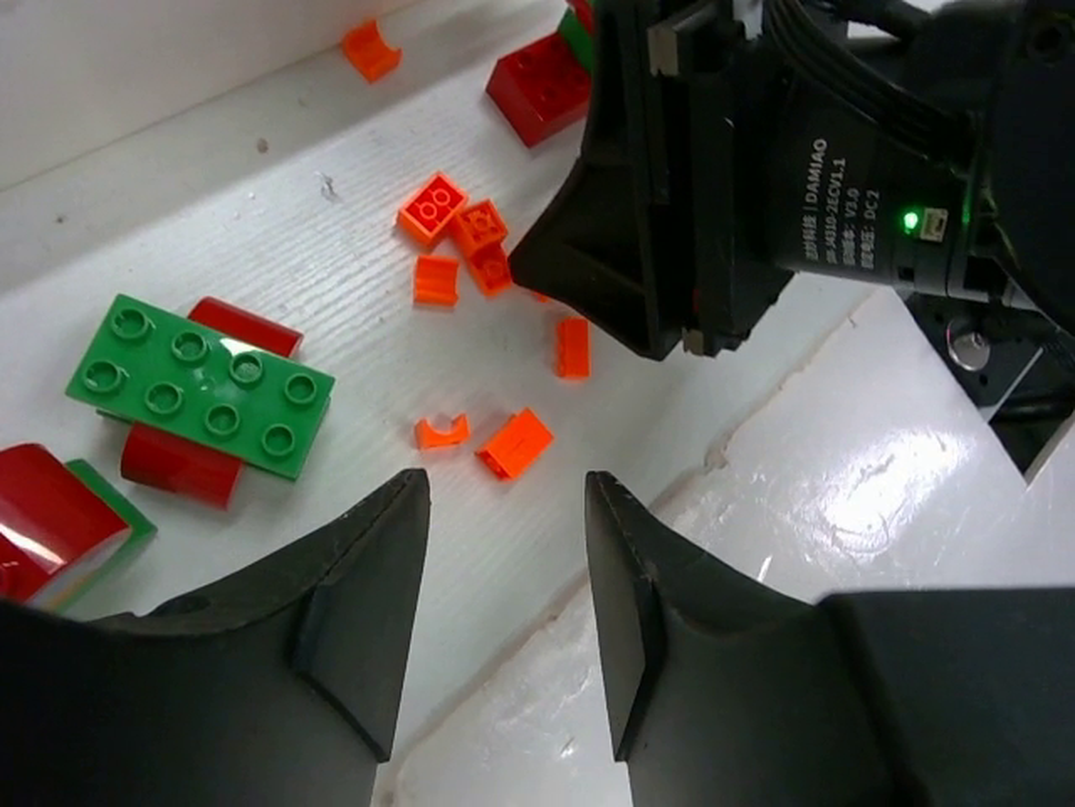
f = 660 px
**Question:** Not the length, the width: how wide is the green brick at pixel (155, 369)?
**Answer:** 3.1 centimeters

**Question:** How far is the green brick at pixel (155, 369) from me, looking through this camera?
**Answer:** 18.0 centimeters

